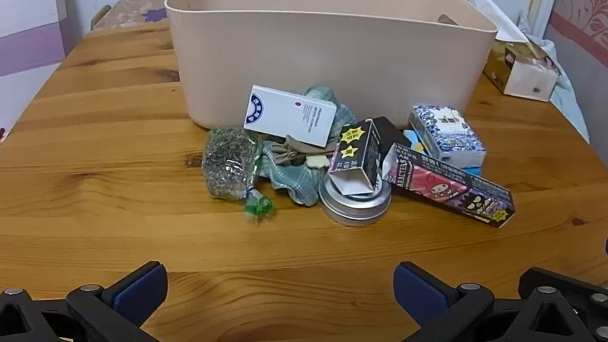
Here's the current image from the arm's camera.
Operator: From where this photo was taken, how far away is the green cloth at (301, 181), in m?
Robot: 0.243m.
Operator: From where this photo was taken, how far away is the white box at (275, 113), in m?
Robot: 0.236m.
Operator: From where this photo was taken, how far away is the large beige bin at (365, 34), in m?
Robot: 0.234m.
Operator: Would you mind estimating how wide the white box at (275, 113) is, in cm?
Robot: 3.0cm.
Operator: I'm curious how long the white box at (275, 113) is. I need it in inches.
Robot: 2.3in.
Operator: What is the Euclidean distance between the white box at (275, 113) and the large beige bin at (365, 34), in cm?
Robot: 8.8cm.
